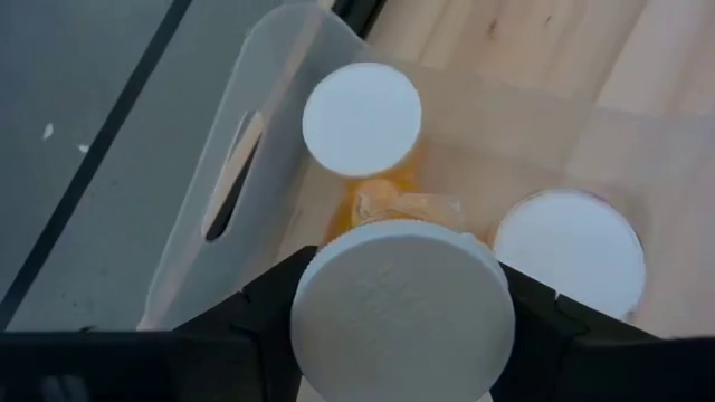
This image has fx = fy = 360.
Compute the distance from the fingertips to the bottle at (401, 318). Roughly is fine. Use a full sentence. From the fingertips, the distance to the bottle at (401, 318) comes to 4 cm.
